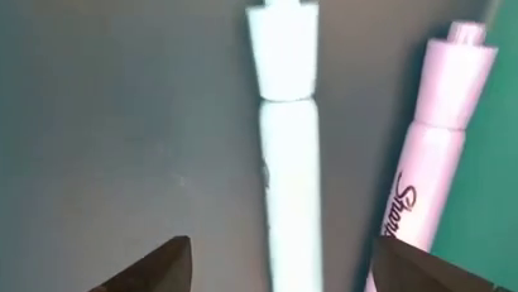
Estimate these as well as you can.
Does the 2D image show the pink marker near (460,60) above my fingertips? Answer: yes
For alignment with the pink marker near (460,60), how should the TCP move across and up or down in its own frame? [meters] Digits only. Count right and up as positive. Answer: [0.049, 0.050]
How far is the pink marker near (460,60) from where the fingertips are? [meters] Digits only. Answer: 0.073
